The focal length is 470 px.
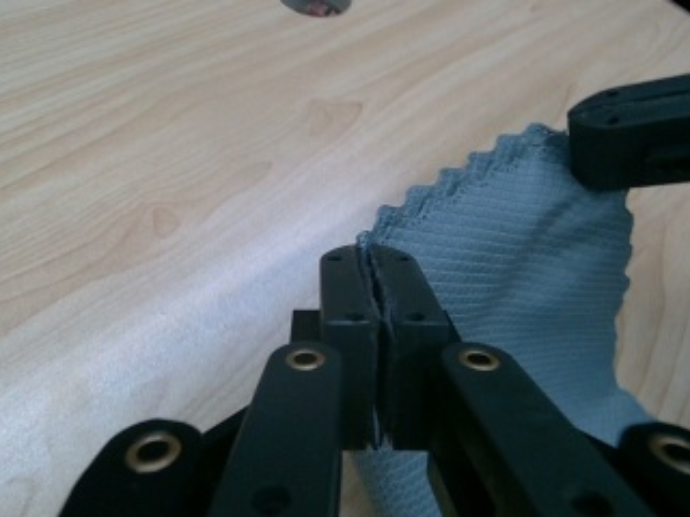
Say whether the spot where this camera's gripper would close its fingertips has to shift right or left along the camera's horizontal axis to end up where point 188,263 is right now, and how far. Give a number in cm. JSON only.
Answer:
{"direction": "left", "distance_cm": 6.9}

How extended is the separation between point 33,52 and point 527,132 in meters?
0.243

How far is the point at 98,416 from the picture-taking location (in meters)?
0.159

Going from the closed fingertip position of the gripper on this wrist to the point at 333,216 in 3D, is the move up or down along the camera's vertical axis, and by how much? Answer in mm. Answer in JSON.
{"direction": "up", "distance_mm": 27}

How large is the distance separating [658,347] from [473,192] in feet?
0.527

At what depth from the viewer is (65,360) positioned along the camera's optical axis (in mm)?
165

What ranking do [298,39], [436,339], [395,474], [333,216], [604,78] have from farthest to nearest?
[604,78] → [298,39] → [333,216] → [395,474] → [436,339]

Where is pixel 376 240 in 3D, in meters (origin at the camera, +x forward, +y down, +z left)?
(0.105, -0.004, -0.007)

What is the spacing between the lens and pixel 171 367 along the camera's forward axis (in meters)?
0.172

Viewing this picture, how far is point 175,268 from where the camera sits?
0.191 m

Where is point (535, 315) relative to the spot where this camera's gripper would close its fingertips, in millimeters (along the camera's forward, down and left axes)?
(41, 11, -59)

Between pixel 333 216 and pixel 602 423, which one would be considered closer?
pixel 602 423

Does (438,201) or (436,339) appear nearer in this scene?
(436,339)

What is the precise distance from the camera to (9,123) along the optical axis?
0.679ft

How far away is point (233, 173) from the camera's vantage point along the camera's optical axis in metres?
0.220

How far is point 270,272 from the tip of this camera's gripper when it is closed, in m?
0.092

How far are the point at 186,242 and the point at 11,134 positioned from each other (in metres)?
0.098

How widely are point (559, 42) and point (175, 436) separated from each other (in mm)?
359

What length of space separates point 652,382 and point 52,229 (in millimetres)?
266

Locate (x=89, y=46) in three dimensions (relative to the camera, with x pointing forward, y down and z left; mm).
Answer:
(239, -113, 136)

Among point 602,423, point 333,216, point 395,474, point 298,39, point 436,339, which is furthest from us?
point 298,39

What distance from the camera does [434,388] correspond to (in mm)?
72

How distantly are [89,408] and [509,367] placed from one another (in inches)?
5.91

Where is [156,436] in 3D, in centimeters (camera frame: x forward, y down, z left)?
(5.9, 2.3, 2.5)

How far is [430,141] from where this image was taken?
25.6 cm

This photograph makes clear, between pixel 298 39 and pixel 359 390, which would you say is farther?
pixel 298 39

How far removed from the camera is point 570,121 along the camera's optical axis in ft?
0.416
